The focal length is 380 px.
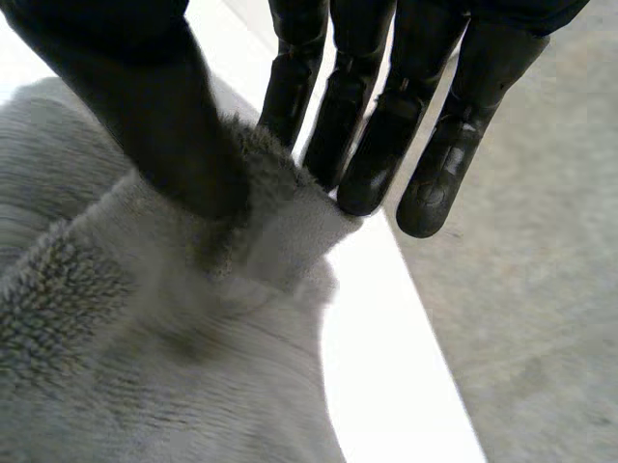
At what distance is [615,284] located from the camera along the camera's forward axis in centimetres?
49.5

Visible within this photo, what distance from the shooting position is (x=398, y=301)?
21.47 inches

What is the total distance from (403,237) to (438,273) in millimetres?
98

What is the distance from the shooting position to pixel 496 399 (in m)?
0.529

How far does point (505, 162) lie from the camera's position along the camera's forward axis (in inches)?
25.33

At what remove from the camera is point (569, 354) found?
0.499 m

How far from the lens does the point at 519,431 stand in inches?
19.71

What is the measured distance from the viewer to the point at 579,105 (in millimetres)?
603

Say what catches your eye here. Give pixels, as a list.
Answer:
- towel (146, 367)

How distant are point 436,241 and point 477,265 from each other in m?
0.082

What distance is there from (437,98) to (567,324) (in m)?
0.488

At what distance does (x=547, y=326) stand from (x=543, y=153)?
0.276 metres

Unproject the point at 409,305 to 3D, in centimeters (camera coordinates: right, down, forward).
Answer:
(15.9, 11.8, 58.1)

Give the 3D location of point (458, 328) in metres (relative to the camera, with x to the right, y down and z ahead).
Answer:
(0.239, 0.157, 0.594)

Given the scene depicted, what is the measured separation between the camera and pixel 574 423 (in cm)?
47.2
